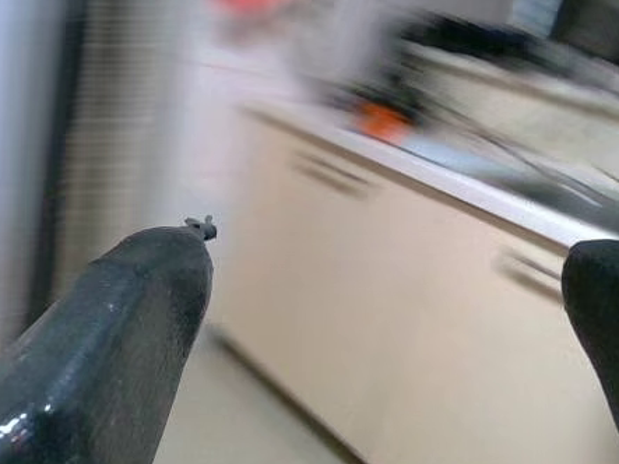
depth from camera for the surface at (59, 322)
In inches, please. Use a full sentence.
Seen from the camera, the surface at (59, 322) lies at a depth of 2.6 in.
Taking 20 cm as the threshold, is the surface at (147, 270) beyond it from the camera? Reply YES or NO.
NO
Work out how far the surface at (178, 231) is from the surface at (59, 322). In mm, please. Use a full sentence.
A straight line from the surface at (178, 231) to the surface at (59, 322) would be 30 mm long.
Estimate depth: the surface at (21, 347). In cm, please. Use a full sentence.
The distance from the camera to the surface at (21, 347) is 6.4 cm.
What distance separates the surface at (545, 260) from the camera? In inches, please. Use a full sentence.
The z-distance from the camera to the surface at (545, 260) is 33.9 in.
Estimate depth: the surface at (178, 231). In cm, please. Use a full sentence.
From where the picture was taken, the surface at (178, 231) is about 9.4 cm away.
